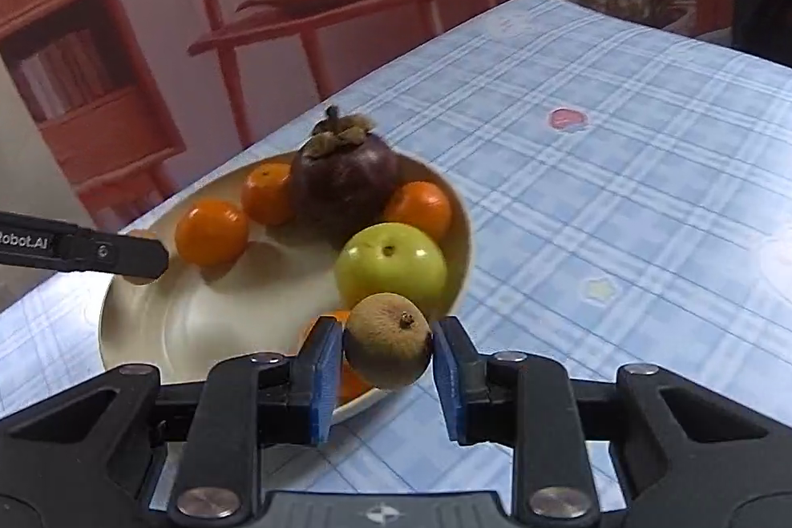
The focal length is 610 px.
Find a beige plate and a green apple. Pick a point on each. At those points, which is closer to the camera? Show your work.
Beige plate: at (188, 321), depth ≈ 29.6 cm
Green apple: at (389, 256), depth ≈ 24.3 cm
Compare the depths: 24.3 < 29.6
Closer to the camera: green apple
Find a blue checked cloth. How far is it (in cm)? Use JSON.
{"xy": [732, 220], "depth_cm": 26.8}
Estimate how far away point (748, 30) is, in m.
1.020
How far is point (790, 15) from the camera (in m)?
0.915
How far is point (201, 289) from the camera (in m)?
0.311
